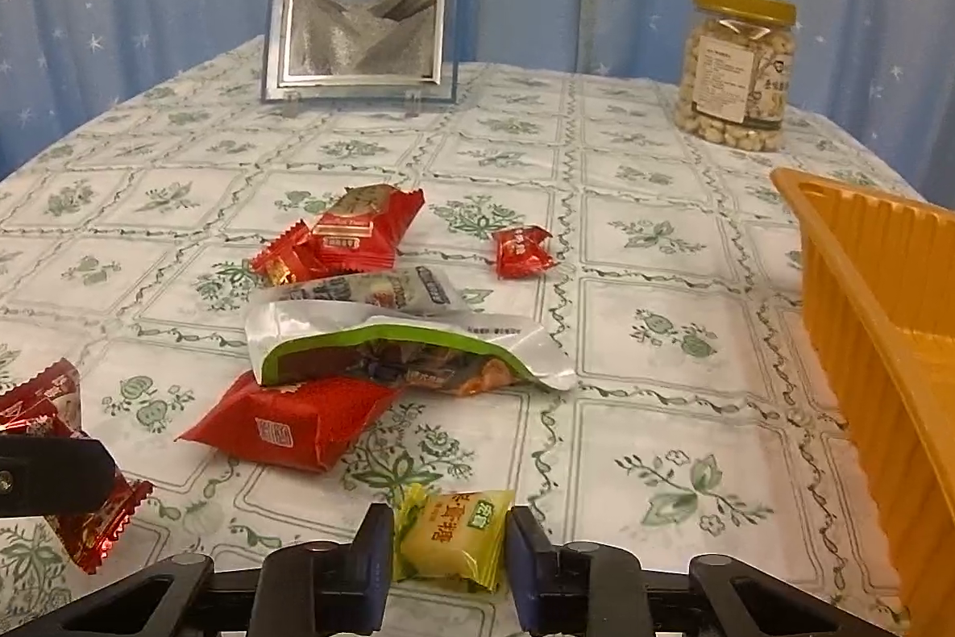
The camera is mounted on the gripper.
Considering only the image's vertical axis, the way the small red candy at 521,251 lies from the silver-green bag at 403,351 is up.
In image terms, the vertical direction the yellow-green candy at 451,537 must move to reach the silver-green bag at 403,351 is up.
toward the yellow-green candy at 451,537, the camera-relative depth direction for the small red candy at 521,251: closer
